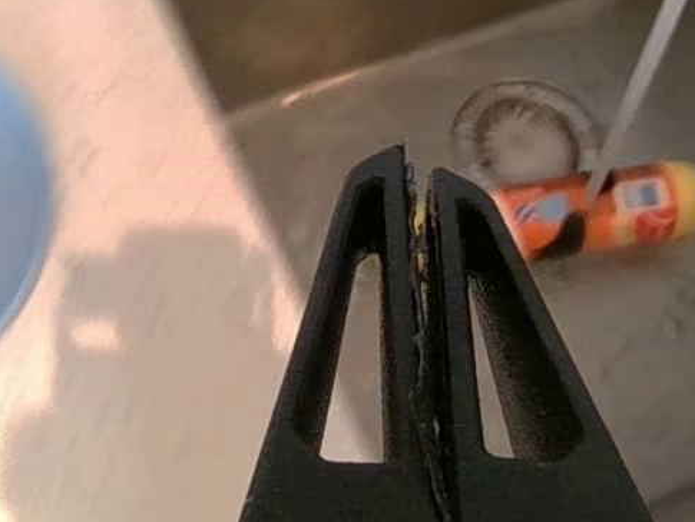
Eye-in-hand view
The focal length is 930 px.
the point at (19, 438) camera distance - 14.9 inches.
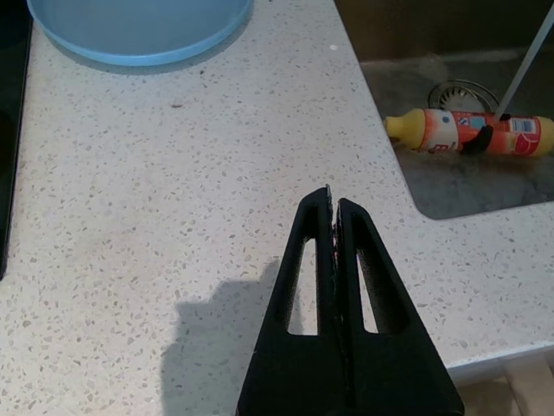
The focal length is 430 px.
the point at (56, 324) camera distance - 10.0 inches.
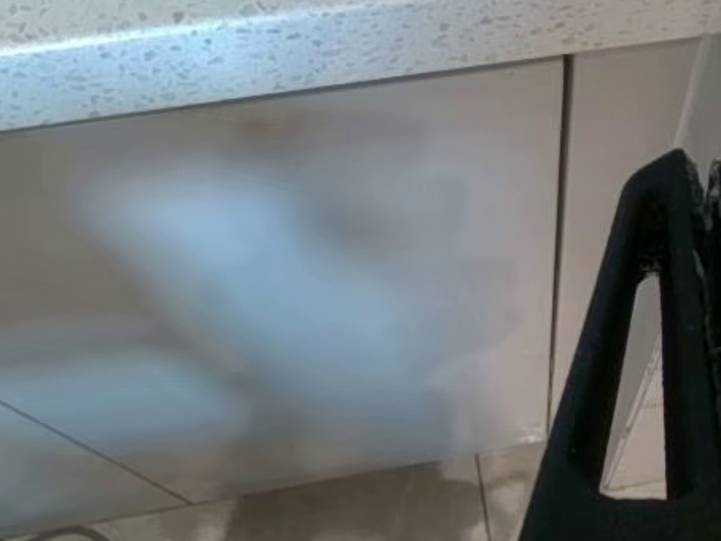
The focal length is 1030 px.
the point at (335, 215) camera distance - 19.3 inches.
